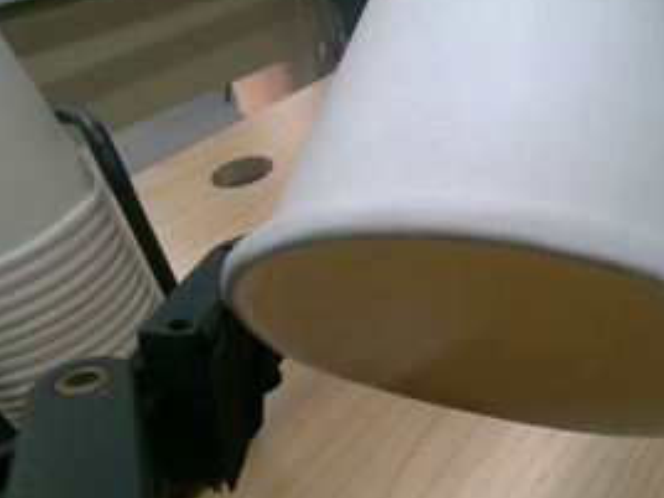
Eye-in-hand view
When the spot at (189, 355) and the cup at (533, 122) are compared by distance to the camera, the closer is the cup at (533, 122).
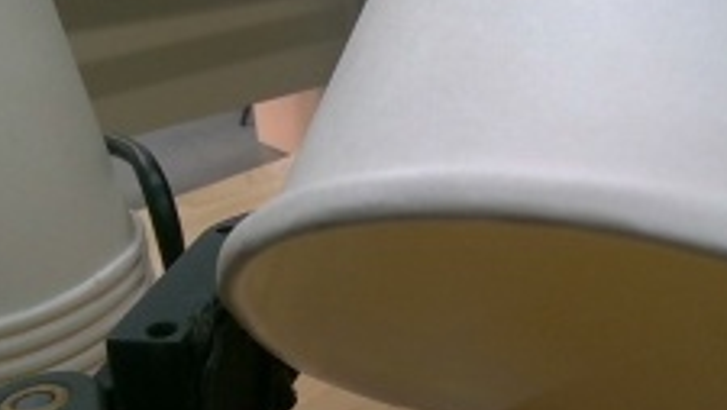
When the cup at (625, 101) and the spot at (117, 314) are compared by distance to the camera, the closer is the cup at (625, 101).
